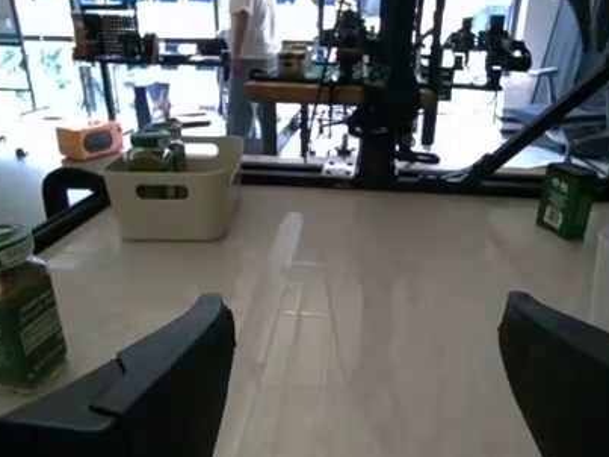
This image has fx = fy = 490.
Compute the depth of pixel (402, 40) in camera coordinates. 673 mm
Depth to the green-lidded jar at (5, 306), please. 316 mm
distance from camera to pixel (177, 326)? 89 mm
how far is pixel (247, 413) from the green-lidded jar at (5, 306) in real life 172 mm
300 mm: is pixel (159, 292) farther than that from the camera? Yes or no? yes
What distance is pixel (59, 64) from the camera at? 3623 mm
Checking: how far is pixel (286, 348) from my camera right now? 402 mm
